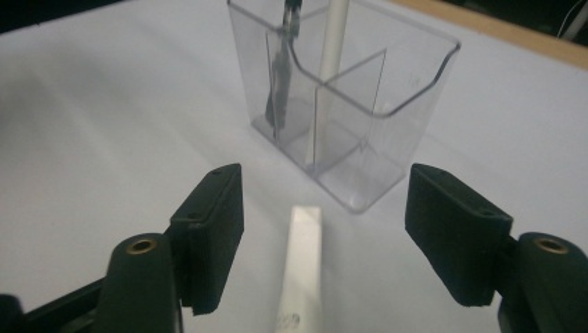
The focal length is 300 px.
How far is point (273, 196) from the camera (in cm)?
21.4
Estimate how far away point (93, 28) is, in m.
0.380
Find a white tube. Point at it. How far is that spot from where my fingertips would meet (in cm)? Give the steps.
Where the fingertips would meet: at (317, 184), depth ≈ 11.2 cm
White tube: at (301, 308), depth ≈ 14.4 cm
Forward = object depth - fingertip depth = 14.4 - 11.2 = 3.2 cm
Right of the fingertips ≈ -0.5 cm
Down from the fingertips ≈ 6.2 cm
Straight-line distance = √(forward² + right² + down²) = √(3.2² + (-0.5)² + 6.2²) = 7.0 cm
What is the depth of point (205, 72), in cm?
31.5
